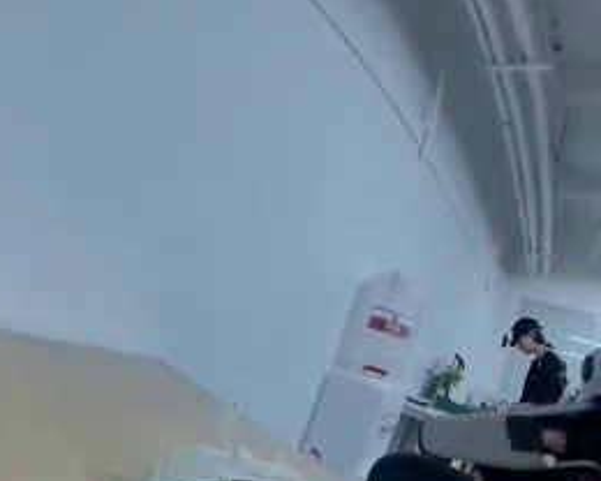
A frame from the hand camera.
1. Say which is nearer to the lens: the point at 236,283 or the point at 396,463. Answer in a sentence.
From the camera's viewpoint, the closer of the point at 236,283 and the point at 396,463 is the point at 396,463.
2. Say which is nearer to the lens: the point at 75,47 or the point at 165,475. Answer in a sentence.
From the camera's viewpoint, the closer of the point at 75,47 and the point at 165,475 is the point at 165,475.
3. Say which is nearer to the lens: the point at 426,343 or the point at 488,311. Answer in a sentence.
From the camera's viewpoint, the closer of the point at 426,343 and the point at 488,311 is the point at 426,343.
4. Depth to the point at 273,160, please. Measure in inches. Roughly is fine. Answer in a sentence.
The depth of the point at 273,160 is 45 in.
5. what's the real distance the point at 273,160 to the point at 75,47
Measure in inches. Roughly is fine. Answer in a sentence.
distance from the point at 273,160 to the point at 75,47 is roughly 26 in
6. Find the distance between the point at 165,475 and the point at 488,311. Measure in inches. Roughly is fine. Answer in a sentence.
The direct distance between the point at 165,475 and the point at 488,311 works out to 173 in.
